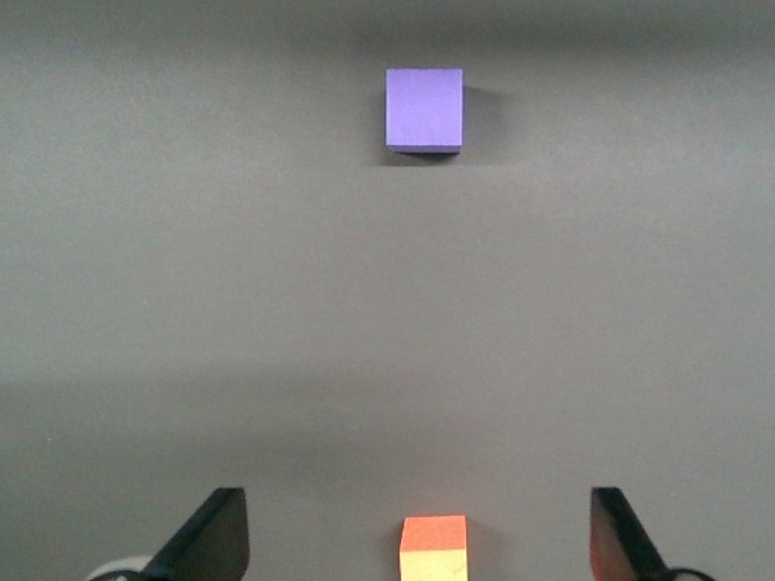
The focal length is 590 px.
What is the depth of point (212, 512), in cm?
13.7
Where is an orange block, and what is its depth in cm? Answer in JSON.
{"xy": [435, 560], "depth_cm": 53.2}
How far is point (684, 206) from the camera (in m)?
0.528
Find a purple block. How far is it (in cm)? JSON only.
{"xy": [424, 106], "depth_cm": 46.5}
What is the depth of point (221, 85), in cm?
51.7
